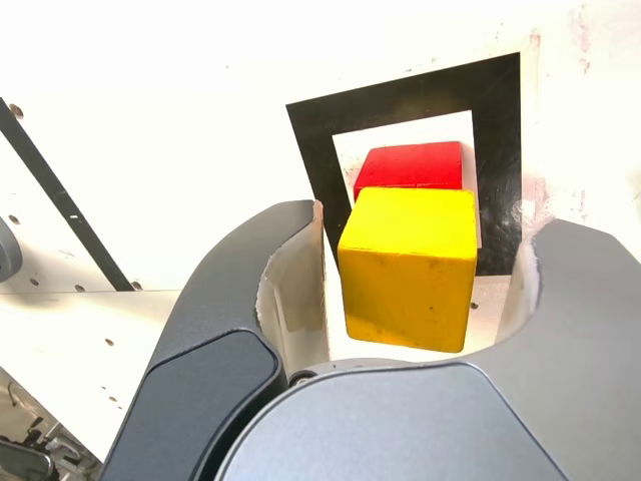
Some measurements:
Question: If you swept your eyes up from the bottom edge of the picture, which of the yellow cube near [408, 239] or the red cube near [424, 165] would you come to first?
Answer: The yellow cube

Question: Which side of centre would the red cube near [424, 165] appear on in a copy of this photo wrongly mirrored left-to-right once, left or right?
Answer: Left

